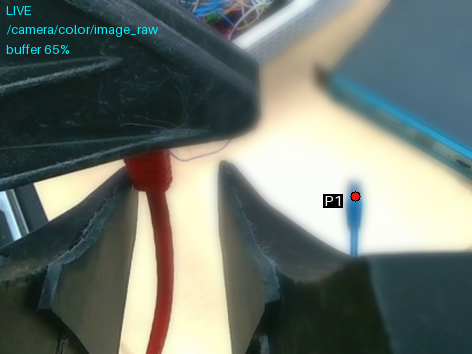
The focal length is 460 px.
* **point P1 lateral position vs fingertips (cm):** 15.0 to the right
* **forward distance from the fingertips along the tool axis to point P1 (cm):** 12.3
